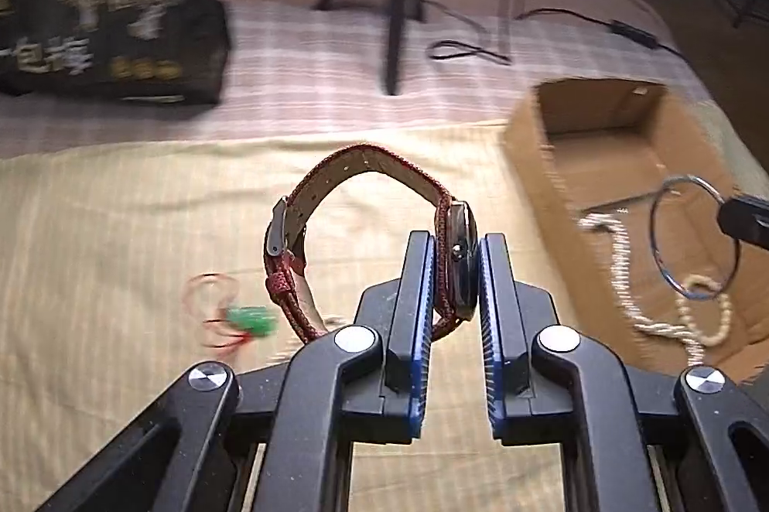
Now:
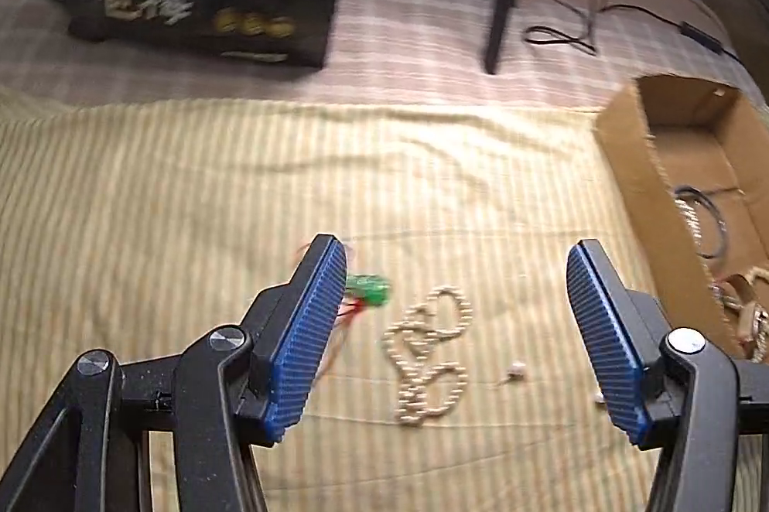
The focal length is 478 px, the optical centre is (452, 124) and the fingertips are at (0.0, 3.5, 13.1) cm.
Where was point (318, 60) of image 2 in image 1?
[214, 97]
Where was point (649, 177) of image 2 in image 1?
[547, 190]
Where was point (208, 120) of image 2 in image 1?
[111, 164]
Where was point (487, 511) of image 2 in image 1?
out of view
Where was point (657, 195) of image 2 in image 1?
[556, 208]
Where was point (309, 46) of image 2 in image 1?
[200, 85]
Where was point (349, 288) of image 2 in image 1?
[234, 320]
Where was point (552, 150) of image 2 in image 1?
[452, 168]
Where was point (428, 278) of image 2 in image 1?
[314, 307]
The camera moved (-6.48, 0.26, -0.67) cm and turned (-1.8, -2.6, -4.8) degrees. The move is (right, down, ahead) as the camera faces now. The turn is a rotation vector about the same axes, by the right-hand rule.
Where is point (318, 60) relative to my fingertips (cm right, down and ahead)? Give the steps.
In image 1: (214, 97)
Lens distortion: too large to triangulate
Estimated depth ≈ 34.6 cm
Right of the camera ≈ -10.0 cm
Down from the camera ≈ -4.8 cm
From the fingertips = (right, down, depth) - fingertips = (-10.0, -4.8, 34.6) - (0.0, 3.5, 13.1) = (-10.0, -8.3, 21.5) cm
Is that point where the fingertips would close? no
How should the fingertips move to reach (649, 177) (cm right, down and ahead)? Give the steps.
In image 1: (547, 190)
Lens distortion: too large to triangulate
Estimated depth ≈ 32.0 cm
Right of the camera ≈ 14.1 cm
Down from the camera ≈ 3.8 cm
From the fingertips = (right, down, depth) - fingertips = (14.1, 3.8, 32.0) - (0.0, 3.5, 13.1) = (14.1, 0.3, 18.9) cm
Is that point where the fingertips would close? no
